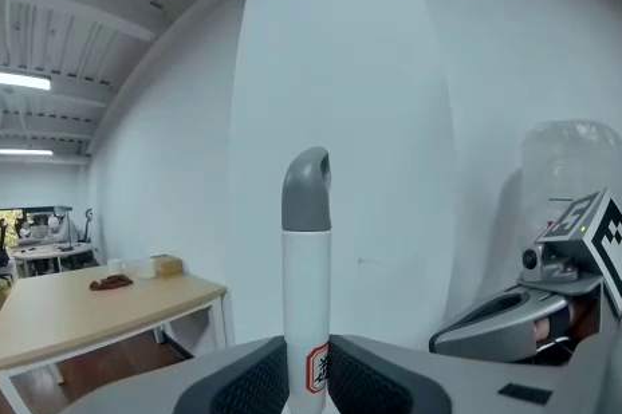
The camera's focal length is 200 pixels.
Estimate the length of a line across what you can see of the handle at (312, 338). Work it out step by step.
Real size ≈ 2.3 cm
Edge pixels: (284, 338), (329, 338)
Size in the image = 329 - 284 = 45 px
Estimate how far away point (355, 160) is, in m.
0.360
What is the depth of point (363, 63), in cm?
32.8
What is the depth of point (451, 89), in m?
0.266
